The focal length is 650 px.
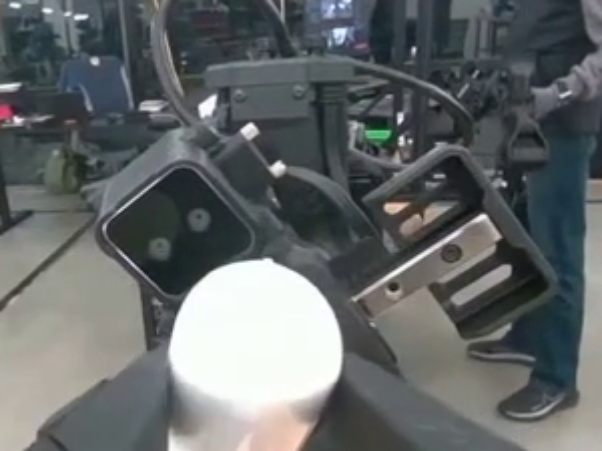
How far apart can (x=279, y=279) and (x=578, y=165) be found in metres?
2.132

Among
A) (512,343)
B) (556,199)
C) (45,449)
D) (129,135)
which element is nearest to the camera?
(45,449)

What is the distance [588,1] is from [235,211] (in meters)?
1.971

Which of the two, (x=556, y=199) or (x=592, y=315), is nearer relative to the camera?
(x=556, y=199)

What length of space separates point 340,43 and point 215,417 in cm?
351.9

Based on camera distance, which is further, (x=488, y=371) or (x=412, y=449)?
(x=488, y=371)

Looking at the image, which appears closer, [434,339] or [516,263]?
[516,263]

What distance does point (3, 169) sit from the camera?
434.0cm

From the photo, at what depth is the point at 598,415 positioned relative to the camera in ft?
8.017

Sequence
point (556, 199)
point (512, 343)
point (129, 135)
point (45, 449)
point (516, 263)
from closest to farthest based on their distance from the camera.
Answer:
point (45, 449) < point (516, 263) < point (556, 199) < point (512, 343) < point (129, 135)

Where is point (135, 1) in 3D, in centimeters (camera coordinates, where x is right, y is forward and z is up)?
(-118.5, 458.8, 159.4)

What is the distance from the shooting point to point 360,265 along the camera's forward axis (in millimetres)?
228

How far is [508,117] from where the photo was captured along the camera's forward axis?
1.905 m

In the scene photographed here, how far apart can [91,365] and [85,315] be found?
0.538 m

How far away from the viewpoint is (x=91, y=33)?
4.632 meters

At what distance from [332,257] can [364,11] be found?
3.419m

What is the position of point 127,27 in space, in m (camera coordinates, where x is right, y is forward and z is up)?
(-1.245, 4.586, 1.414)

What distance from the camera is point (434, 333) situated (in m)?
3.007

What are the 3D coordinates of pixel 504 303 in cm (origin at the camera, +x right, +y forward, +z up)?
(6.8, 23.6, -2.7)

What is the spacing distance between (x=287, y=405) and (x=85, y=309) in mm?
3391

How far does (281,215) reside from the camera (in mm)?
253

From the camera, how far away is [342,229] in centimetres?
24.4

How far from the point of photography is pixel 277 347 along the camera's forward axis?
0.098 meters
